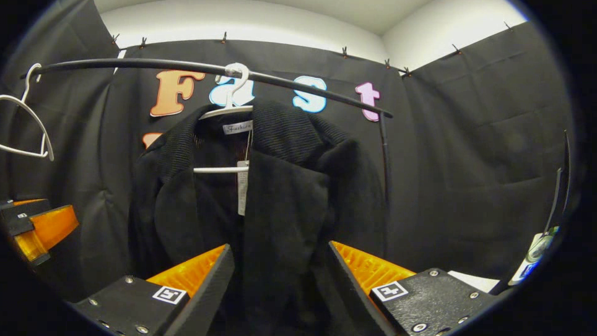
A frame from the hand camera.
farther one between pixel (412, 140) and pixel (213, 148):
Pixel (412, 140).
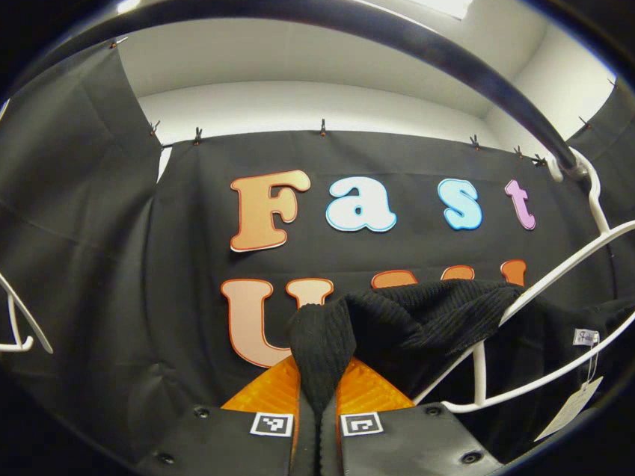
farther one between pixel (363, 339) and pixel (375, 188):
Pixel (375, 188).
